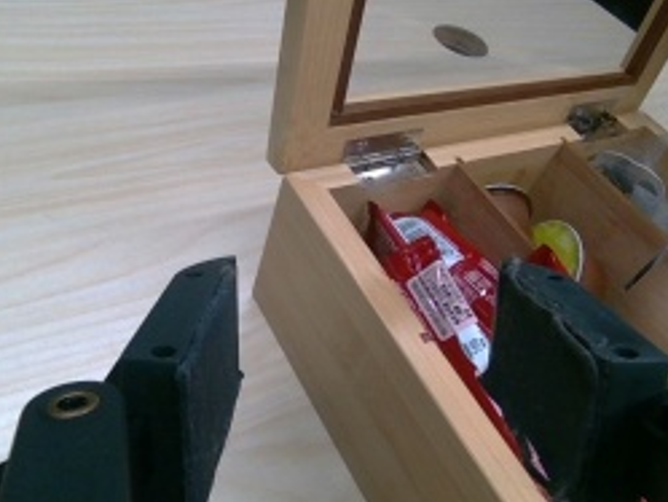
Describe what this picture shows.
Two dark gripper jaws are positioned near an open, divided wooden box that holds red packets and other small items, on a pale wood-grain surface.

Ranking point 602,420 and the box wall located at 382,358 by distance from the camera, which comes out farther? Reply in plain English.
That would be the box wall located at 382,358.

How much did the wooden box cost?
I can't tell the box's price from the photo.

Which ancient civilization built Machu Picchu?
The Inca

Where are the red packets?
The red packets are inside a compartment of the open wooden box.

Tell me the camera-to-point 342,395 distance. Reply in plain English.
Looks like 21.5 centimetres.

